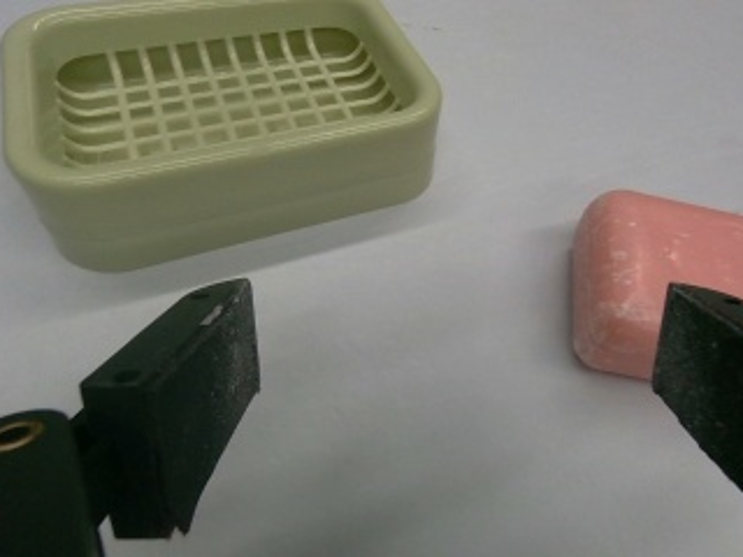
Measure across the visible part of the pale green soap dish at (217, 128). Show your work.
Physical size ≈ 11.7 cm
Edge pixels: (3, 135), (435, 135)
Size in the image = 435 - 3 = 432 px
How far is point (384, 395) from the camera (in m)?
0.134
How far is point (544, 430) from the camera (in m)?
0.134
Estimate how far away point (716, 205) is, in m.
0.193
